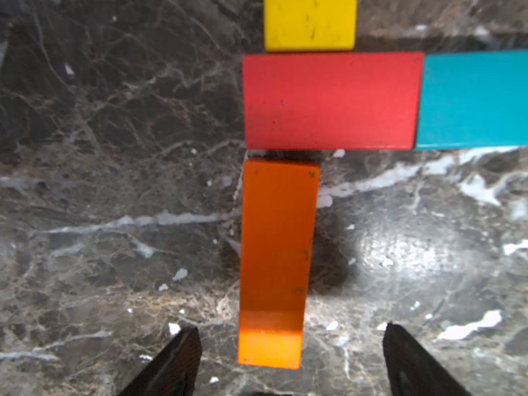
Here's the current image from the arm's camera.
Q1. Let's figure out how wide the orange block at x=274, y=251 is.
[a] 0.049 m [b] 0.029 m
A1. b

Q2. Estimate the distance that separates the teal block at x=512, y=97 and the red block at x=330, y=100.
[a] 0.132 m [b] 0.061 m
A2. b

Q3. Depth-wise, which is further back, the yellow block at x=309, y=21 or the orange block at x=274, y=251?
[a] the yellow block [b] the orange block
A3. b

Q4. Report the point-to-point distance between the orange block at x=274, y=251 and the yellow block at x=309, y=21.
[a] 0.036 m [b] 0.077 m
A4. b

